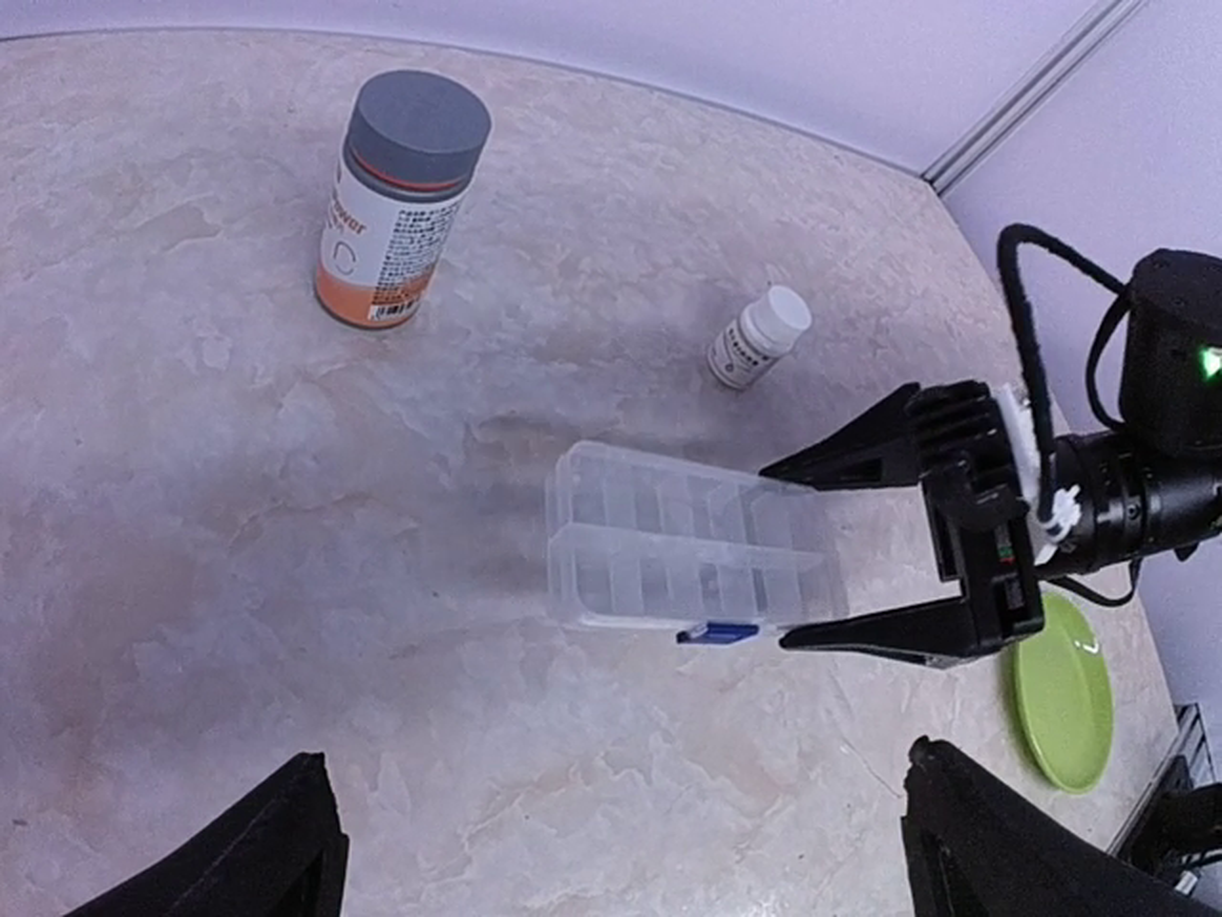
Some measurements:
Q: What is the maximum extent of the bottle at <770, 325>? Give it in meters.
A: 0.065 m
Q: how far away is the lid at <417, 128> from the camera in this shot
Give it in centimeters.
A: 20.9 cm
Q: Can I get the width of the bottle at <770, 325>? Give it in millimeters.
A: 31 mm
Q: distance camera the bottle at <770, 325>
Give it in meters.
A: 0.340 m
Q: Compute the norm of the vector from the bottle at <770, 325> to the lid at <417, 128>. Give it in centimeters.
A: 20.4 cm
